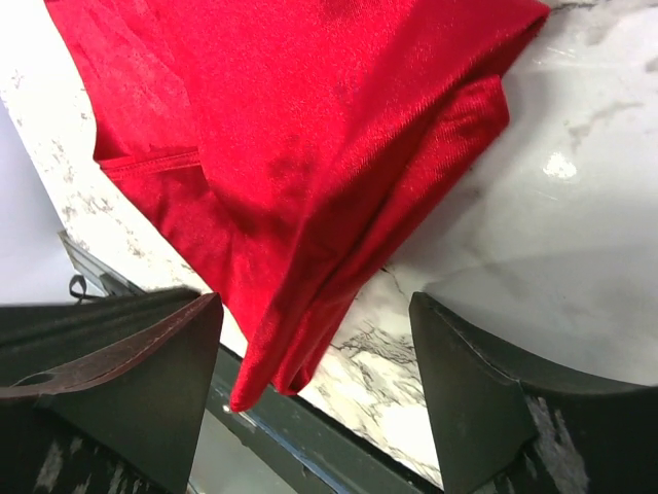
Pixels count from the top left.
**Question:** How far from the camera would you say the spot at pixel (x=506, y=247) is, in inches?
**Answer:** 4.6 inches

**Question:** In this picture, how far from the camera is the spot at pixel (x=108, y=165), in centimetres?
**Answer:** 25.5 centimetres

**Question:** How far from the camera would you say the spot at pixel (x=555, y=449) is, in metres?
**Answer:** 0.057 metres

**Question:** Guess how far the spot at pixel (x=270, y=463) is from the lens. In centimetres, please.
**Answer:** 36.6 centimetres

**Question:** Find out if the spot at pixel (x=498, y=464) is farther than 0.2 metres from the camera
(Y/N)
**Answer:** N

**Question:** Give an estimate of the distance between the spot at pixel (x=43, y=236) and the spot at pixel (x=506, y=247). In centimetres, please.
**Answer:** 73.7 centimetres

